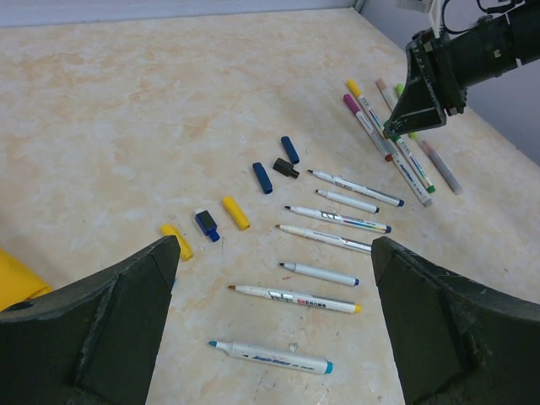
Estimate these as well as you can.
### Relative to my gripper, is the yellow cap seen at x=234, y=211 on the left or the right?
Left.

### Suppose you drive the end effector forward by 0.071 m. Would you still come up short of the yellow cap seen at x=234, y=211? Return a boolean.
True

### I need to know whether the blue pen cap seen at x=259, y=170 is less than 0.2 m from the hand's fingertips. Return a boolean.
False

